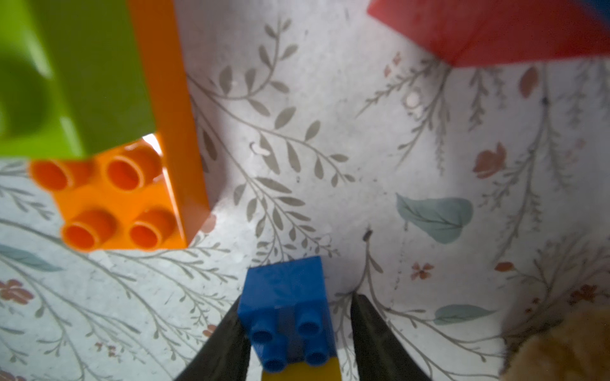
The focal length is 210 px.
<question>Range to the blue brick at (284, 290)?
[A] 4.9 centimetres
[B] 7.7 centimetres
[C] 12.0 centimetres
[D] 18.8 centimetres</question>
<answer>B</answer>
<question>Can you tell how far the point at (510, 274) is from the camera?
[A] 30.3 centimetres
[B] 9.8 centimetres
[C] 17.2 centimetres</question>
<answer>B</answer>
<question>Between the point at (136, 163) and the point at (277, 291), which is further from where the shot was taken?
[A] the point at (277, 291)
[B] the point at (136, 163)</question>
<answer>A</answer>
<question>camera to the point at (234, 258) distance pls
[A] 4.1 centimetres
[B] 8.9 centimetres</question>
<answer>B</answer>
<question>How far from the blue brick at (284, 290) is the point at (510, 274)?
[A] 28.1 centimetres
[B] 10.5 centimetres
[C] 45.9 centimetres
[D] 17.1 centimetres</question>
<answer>B</answer>
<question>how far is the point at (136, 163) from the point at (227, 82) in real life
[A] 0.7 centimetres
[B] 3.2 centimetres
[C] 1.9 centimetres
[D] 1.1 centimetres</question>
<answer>B</answer>
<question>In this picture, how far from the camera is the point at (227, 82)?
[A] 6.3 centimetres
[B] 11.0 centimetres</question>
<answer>A</answer>
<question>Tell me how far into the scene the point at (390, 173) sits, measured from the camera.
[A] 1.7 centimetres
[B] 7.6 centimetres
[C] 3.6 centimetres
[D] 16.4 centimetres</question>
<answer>B</answer>
